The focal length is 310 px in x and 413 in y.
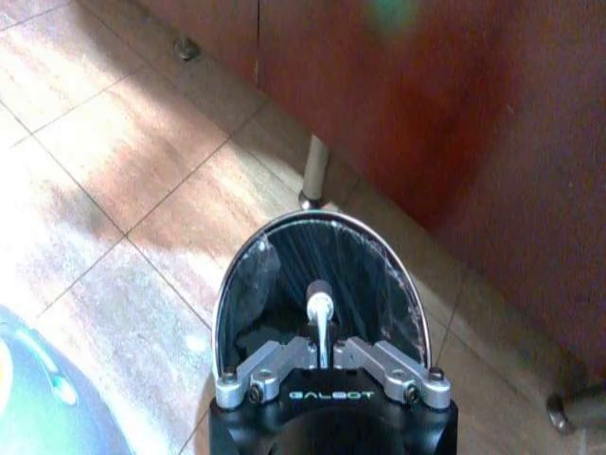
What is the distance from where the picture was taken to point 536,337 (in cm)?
67.6

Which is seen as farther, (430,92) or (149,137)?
(149,137)

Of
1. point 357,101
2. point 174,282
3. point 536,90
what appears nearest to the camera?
point 536,90

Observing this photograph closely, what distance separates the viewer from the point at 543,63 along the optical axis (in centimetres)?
31.4

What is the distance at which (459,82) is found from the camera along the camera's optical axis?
0.37 m

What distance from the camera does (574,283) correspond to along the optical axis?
15.89 inches

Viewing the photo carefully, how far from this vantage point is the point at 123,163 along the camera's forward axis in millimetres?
720

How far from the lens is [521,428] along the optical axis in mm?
592

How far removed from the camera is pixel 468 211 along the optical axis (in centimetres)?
44.4

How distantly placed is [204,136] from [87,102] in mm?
303

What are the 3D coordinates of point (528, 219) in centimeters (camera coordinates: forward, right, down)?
(39.8, 28.8, -1.3)

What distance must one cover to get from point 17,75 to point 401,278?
1009 mm

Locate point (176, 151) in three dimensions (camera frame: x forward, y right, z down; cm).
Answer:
(75.9, -31.6, -14.9)

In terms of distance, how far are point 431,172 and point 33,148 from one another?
85.0cm

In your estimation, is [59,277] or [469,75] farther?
[59,277]

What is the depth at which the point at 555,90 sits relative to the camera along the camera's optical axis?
31.9 cm

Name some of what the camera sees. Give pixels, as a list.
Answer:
- trash bin [284, 238]

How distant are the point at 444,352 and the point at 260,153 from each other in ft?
1.79
